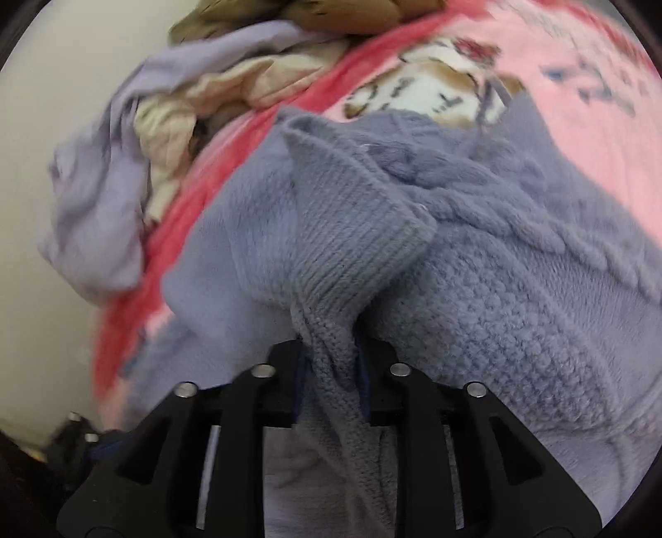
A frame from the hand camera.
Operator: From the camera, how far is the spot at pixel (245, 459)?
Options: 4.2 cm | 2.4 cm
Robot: 4.2 cm
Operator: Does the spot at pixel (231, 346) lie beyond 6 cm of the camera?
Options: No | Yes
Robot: Yes
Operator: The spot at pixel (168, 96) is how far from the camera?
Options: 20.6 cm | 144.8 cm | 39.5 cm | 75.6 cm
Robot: 20.6 cm
